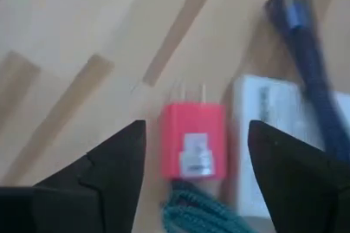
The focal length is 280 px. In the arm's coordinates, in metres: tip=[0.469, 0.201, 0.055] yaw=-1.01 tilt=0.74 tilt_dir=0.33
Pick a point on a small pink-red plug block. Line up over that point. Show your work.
Small pink-red plug block: pixel (191, 139)
Going straight down, the gripper lands at: (177, 143)
Offset right in the image ≈ 0.007 m
Offset up in the image ≈ 0.002 m
Image right, in the arm's axes = (cos(yaw), sin(yaw)) = (cos(-1.01), sin(-1.01)) = (0.532, -0.847)
Image up, in the arm's axes = (-sin(yaw), cos(yaw)) = (0.847, 0.532)
Move = offset right × image right + offset up × image up = 0.007 × (0.532, -0.847) + 0.002 × (0.847, 0.532) = (0.005, -0.005) m
New position = tip + move = (0.469, 0.201) + (0.005, -0.005) = (0.474, 0.196) m
Length of the move = √(0.005² + (-0.005)²) = 0.007 m
Lined up to begin with (within 0.02 m)? 0.007 < 0.02, so yes
